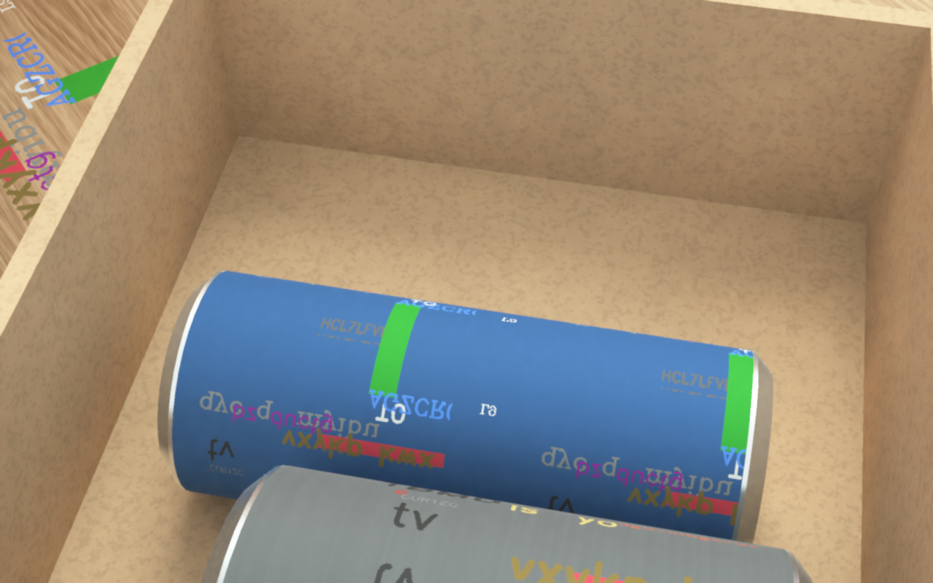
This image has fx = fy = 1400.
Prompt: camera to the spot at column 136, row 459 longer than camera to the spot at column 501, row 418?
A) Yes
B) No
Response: A

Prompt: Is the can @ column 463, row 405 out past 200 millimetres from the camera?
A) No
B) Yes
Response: B

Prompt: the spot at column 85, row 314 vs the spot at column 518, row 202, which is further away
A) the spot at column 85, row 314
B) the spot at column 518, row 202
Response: B

